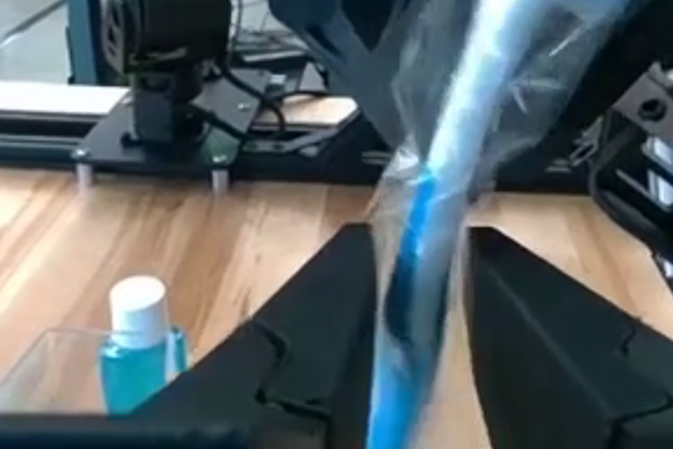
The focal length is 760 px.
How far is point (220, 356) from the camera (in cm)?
6.8
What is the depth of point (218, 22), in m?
0.588
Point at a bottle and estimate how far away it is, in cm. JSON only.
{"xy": [143, 354], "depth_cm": 31.0}
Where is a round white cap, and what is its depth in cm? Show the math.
Pixel: (139, 295)
Edge pixels: (140, 277), (140, 347)
Span in the image = 347 - 277 = 70 px
Real span ≈ 2.8 cm
Depth = focal length * real span / span in the image = 760 * 2.8 / 70 = 30.4 cm
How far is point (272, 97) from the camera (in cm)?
71.0
